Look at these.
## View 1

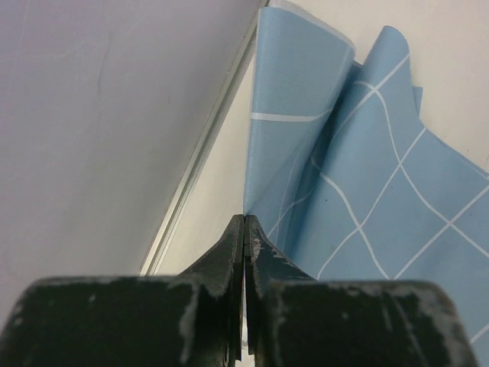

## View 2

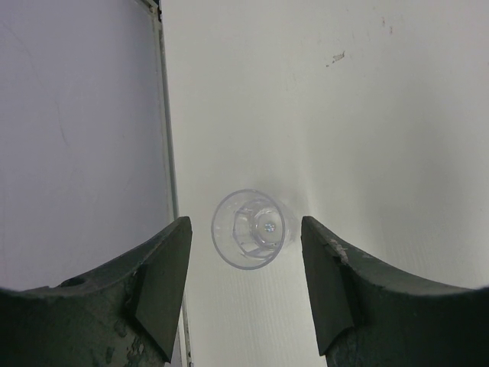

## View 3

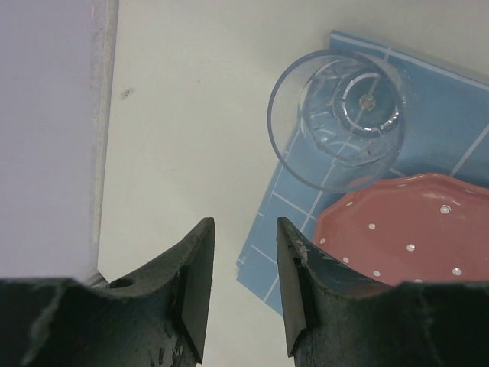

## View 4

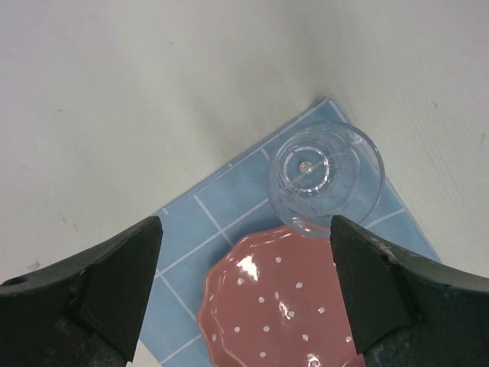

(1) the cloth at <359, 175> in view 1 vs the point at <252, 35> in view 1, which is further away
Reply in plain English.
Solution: The point at <252, 35> in view 1 is further.
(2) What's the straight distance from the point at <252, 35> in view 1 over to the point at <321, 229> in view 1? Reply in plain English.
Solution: Approximately 30.8 cm.
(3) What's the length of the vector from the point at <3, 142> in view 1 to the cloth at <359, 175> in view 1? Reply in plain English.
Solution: My estimate is 31.8 cm.
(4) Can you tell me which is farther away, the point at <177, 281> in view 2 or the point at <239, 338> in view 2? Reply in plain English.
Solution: The point at <239, 338> in view 2 lies farther out.
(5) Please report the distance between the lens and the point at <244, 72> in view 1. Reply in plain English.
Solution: Roughly 41.3 cm from the viewpoint.
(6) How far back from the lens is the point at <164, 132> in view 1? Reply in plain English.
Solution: Maybe 38.8 cm.
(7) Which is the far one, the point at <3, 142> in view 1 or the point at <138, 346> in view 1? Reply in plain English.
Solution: The point at <3, 142> in view 1 is further away.
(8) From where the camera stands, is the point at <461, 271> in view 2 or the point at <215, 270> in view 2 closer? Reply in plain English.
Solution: The point at <461, 271> in view 2 is the nearer one.
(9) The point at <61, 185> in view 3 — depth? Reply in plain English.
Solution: Roughly 47.0 cm.
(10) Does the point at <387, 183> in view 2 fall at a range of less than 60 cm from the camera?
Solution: Yes.
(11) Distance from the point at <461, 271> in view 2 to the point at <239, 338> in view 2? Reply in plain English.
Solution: The distance is about 27.6 cm.
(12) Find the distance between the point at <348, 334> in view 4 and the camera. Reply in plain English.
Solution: Roughly 30.8 cm from the viewpoint.
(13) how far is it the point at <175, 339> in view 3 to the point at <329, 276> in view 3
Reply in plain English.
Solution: Roughly 4.0 cm in a straight line.
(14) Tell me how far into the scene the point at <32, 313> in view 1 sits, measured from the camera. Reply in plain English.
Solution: It's 3.2 cm away.
